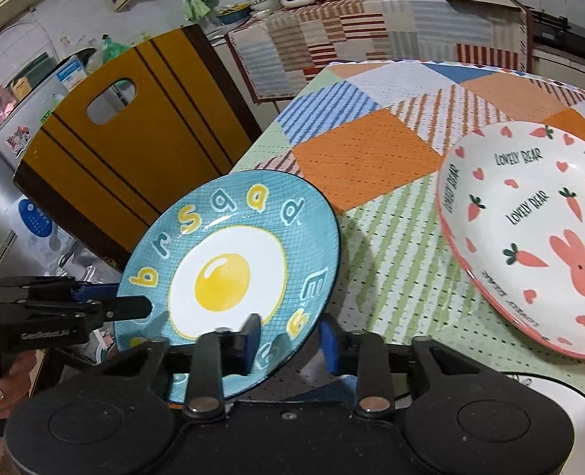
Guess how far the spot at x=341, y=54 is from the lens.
1064 millimeters.
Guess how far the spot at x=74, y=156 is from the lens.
336 millimeters.
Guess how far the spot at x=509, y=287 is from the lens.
143 millimeters.
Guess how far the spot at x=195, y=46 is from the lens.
417 millimeters.
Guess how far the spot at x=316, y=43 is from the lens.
1068 millimeters.
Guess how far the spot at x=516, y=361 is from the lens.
120 millimeters.
